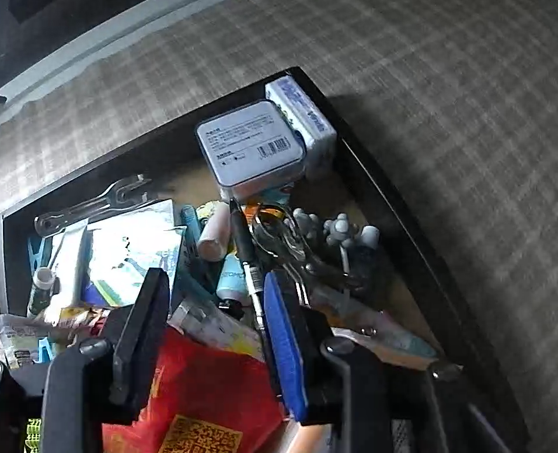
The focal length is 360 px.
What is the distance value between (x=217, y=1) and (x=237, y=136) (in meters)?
0.31

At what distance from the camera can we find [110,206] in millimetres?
285

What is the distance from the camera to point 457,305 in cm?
21.2

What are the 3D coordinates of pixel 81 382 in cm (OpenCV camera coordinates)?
(-3.9, 3.4, 6.2)

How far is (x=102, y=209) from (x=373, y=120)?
0.26 metres

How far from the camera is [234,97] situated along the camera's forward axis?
0.988 feet

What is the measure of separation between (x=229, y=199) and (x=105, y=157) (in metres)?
0.12

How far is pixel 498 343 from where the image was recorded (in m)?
0.24

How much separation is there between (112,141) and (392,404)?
1.230 ft

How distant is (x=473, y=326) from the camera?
206 mm

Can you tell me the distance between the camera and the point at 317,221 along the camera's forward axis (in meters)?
0.25

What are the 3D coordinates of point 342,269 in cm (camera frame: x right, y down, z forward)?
(4.4, 3.0, 24.2)

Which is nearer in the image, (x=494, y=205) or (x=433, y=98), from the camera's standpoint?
(x=494, y=205)

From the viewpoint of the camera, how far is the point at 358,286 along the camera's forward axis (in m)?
0.24

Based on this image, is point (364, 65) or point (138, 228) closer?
point (138, 228)

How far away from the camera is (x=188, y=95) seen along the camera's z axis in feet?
1.21

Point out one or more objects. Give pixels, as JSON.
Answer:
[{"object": "black pen", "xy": [248, 263]}]
